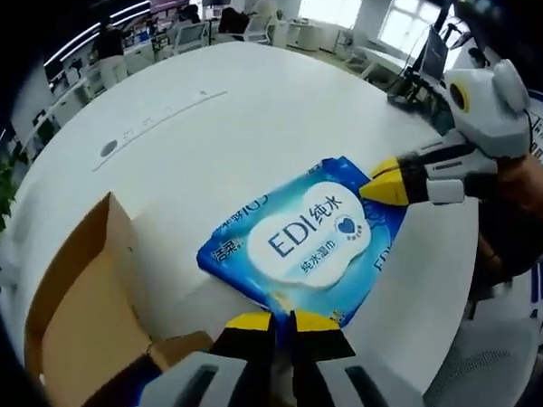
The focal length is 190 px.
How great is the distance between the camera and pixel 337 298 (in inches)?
4.64

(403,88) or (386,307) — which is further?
(403,88)

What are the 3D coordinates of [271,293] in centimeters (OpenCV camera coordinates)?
(-0.1, 5.9, 11.6)

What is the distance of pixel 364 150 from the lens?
0.26 metres

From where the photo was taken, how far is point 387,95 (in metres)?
0.41

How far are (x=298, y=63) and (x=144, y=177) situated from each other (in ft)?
1.77

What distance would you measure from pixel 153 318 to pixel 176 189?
0.14 meters

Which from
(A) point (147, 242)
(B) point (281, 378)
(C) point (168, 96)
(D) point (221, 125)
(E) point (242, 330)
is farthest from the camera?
(C) point (168, 96)

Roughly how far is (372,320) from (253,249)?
134mm

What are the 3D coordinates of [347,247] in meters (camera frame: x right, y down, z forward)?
(0.058, 0.033, 0.136)

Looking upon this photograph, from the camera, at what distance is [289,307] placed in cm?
11.2

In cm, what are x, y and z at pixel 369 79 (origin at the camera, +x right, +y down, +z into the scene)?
(106.6, -145.6, 161.4)

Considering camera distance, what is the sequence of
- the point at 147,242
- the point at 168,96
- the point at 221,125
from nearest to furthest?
the point at 147,242
the point at 221,125
the point at 168,96

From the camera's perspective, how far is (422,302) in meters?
0.14

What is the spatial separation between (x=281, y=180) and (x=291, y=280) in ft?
0.40

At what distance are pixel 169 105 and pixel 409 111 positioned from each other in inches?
23.75

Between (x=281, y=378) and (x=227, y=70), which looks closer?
(x=281, y=378)

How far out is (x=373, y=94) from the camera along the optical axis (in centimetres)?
41.4

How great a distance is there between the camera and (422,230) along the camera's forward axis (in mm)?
196

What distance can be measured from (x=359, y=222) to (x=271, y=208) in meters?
0.07

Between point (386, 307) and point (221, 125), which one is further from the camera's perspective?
point (221, 125)

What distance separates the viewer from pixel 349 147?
26.1cm

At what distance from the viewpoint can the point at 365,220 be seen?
15.1cm
